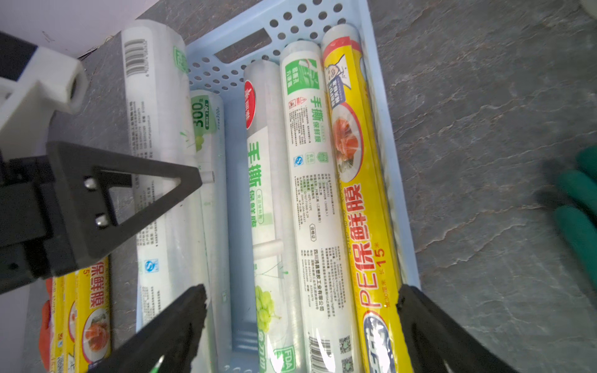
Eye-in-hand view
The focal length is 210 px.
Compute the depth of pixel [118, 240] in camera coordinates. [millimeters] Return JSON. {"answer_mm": 121}
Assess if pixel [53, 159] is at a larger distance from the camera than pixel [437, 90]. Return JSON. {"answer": false}
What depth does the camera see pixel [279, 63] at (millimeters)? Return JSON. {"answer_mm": 229}
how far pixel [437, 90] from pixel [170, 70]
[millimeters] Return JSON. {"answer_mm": 239}
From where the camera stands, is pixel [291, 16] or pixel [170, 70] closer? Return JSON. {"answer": "pixel [170, 70]"}
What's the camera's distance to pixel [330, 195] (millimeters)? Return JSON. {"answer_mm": 186}
